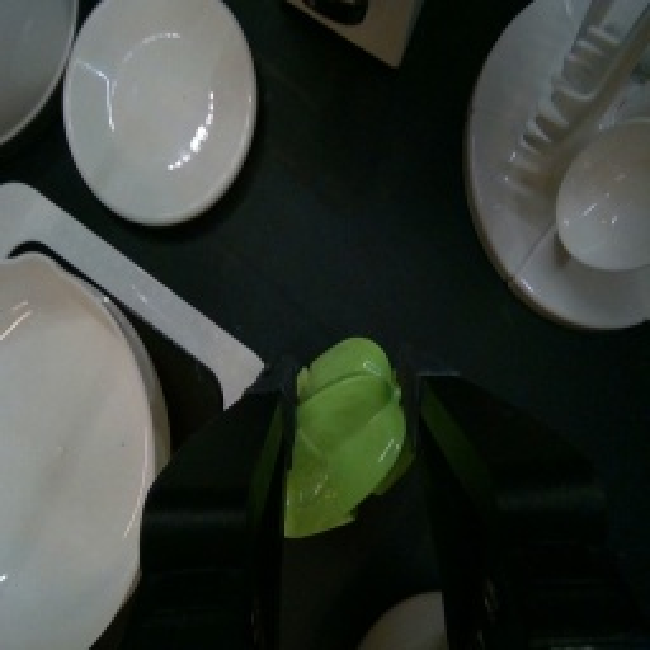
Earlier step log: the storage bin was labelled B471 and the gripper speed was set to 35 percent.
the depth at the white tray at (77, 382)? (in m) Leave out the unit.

0.188

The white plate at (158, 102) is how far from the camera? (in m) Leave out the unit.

0.211

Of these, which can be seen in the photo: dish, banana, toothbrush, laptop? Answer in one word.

Dish

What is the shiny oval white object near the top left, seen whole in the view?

A white dish

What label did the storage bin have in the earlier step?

B471

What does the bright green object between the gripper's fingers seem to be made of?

Shiny plastic

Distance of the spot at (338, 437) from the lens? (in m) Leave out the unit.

0.138

